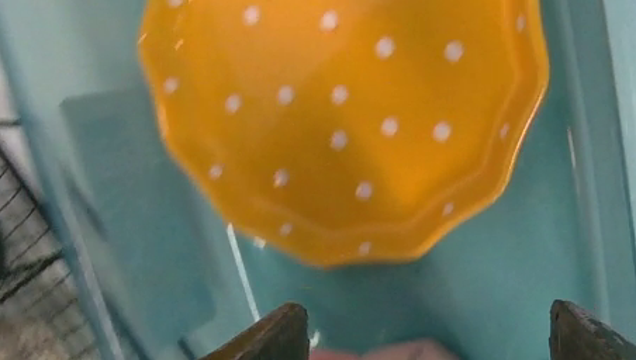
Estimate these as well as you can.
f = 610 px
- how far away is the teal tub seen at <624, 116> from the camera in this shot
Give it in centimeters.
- 25.7 cm
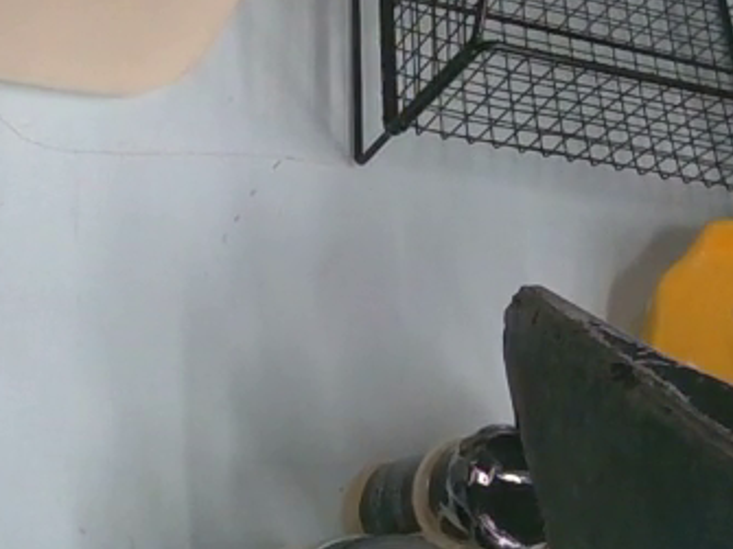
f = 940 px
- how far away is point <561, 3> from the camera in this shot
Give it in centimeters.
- 53.4 cm
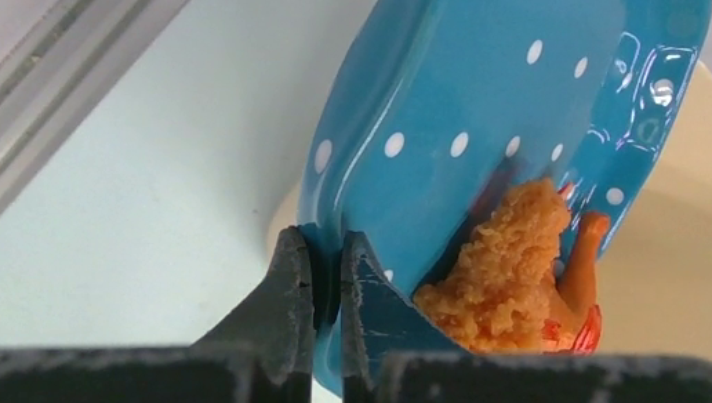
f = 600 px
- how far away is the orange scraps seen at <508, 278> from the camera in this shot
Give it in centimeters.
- 19.3 cm
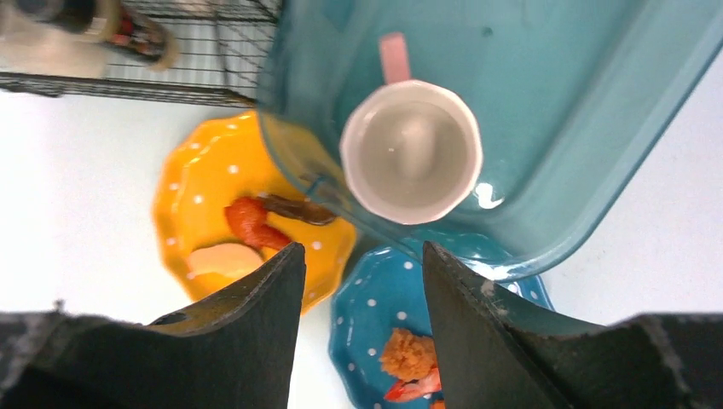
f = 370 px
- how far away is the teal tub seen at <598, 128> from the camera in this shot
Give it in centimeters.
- 30.0 cm
